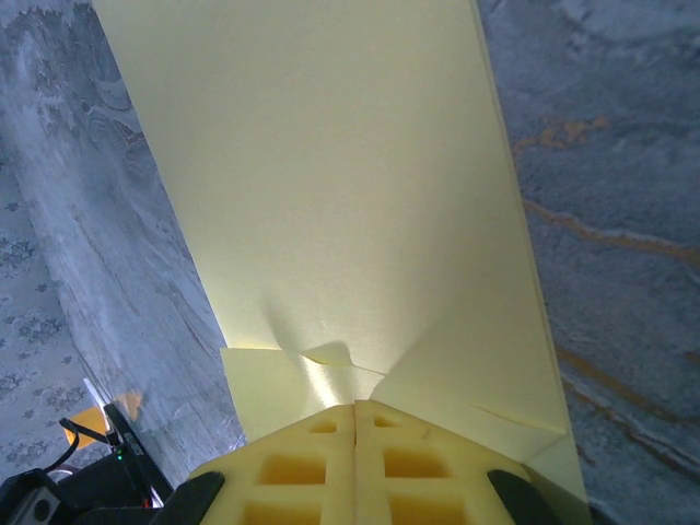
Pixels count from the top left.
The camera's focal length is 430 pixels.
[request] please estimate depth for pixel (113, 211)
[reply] 0.209 meters.
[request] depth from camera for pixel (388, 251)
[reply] 0.072 meters.
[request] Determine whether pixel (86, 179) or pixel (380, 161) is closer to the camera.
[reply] Pixel (380, 161).
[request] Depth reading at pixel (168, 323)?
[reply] 0.192 meters.
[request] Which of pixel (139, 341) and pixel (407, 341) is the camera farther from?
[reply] Pixel (139, 341).
